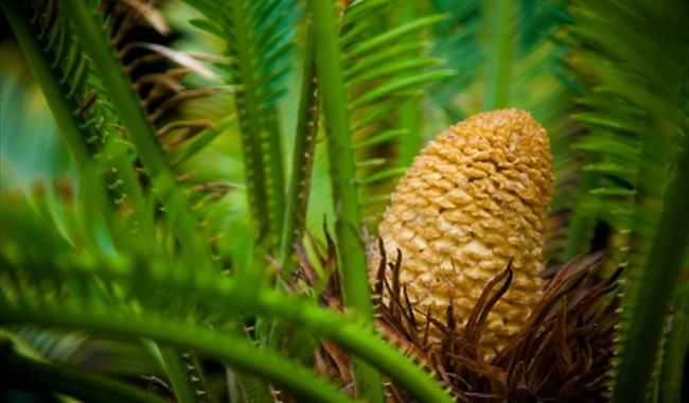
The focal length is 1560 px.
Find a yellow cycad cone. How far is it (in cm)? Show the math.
Pixel: (473, 220)
Edge pixels: (437, 340), (496, 111)
Apparent size = √((496 - 437)² + (340 - 111)²) = 236 px
Real size ≈ 26.0 cm
Distance = focal length × real size / apparent size = 1560 × 26.0 / 236 = 171.9 cm
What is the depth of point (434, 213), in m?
1.71
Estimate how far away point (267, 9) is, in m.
1.87
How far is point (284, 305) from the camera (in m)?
1.30
